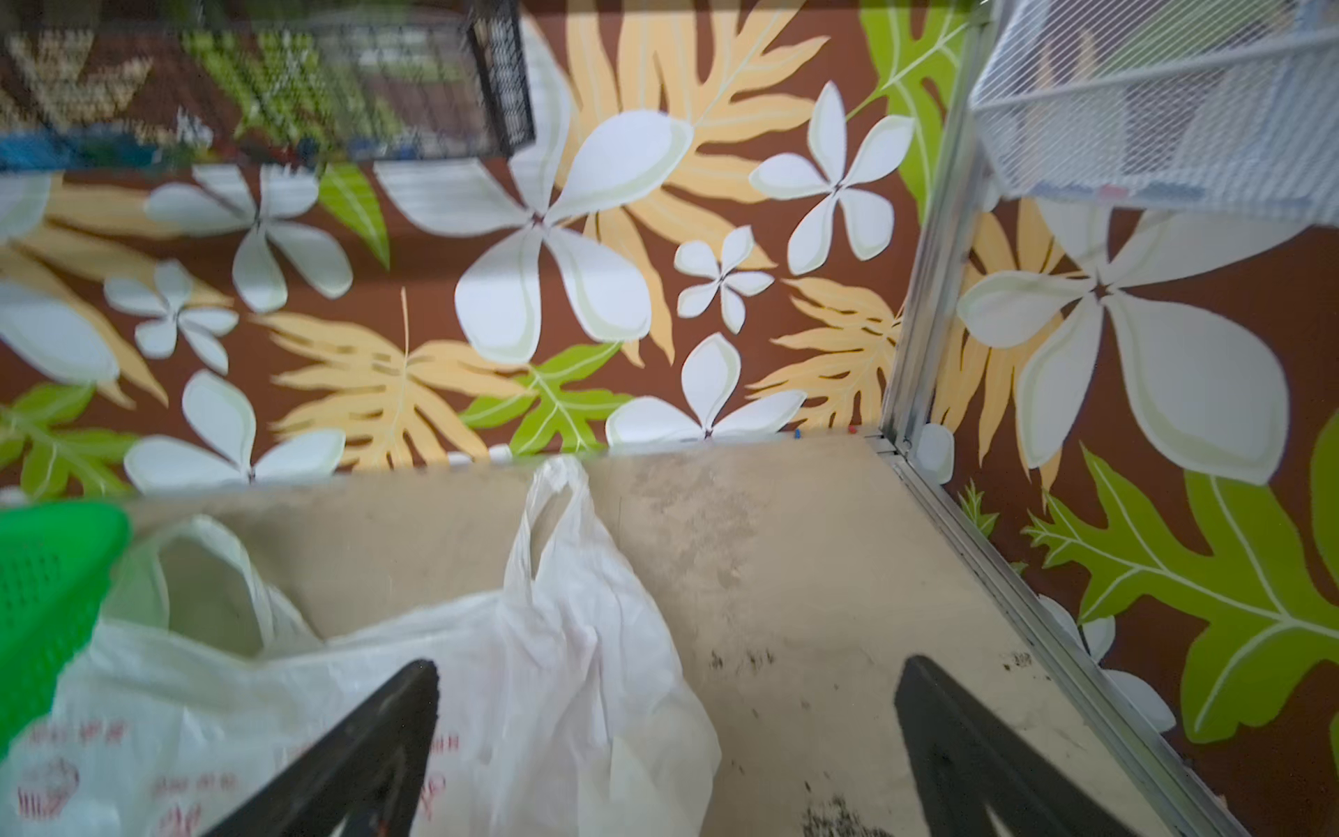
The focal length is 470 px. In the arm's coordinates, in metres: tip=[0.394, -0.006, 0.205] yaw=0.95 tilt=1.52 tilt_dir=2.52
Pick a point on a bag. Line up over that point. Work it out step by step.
Bag: pixel (574, 745)
Going straight down, the gripper lands: below the image
Offset right in the image ~ -0.057 m
Offset up in the image ~ 0.078 m
Image right, in the arm's axes = (cos(yaw), sin(yaw)) = (cos(0.95), sin(0.95)) = (0.582, 0.813)
Image up, in the arm's axes = (-sin(yaw), cos(yaw)) = (-0.813, 0.582)
Move = offset right * image right + offset up * image up = -0.057 * (0.582, 0.813) + 0.078 * (-0.813, 0.582) = (-0.097, -0.001) m
Target = tip + move = (0.394, -0.006) + (-0.097, -0.001) = (0.297, -0.007) m
Distance to move = sqrt((-0.097)**2 + (-0.001)**2) = 0.097 m
Already lined up (within 0.02 m)? 0.097 >= 0.02, so no
